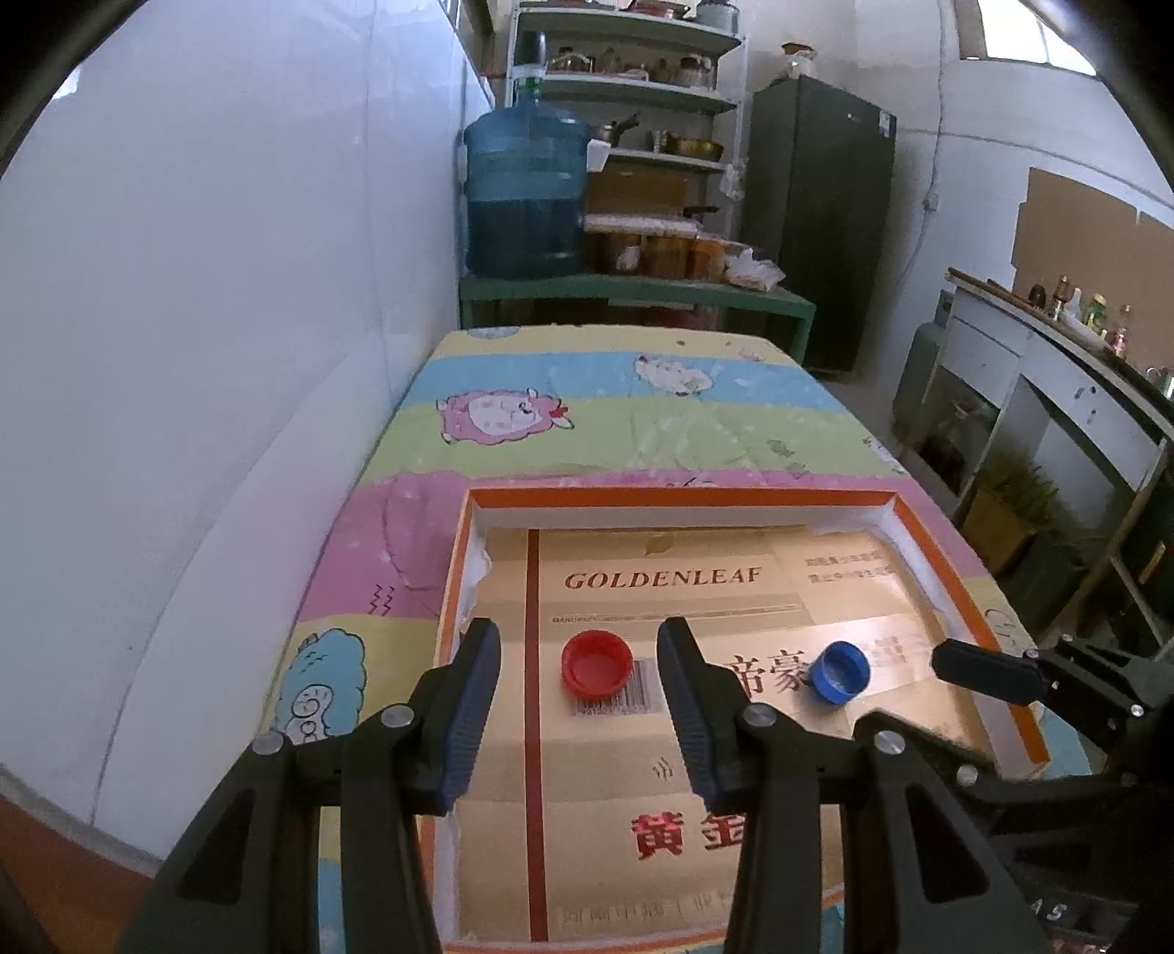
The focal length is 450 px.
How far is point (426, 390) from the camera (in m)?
0.434
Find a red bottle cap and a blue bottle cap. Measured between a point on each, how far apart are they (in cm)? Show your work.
Red bottle cap: pixel (596, 664), depth ~ 18.7 cm
Blue bottle cap: pixel (840, 671), depth ~ 18.7 cm
Difference in the image plane ~ 12.4 cm
Depth difference = 18.7 - 18.7 = 0.0 cm
Distance = sqrt(difference in the image plane**2 + depth difference**2) = sqrt(12.4**2 + 0.0**2) = 12.4 cm
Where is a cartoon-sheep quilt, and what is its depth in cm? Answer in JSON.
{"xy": [624, 411], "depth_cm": 40.3}
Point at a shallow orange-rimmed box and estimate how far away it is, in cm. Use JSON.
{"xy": [682, 497], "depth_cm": 26.4}
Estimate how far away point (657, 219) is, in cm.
84.5
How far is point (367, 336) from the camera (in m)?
0.349
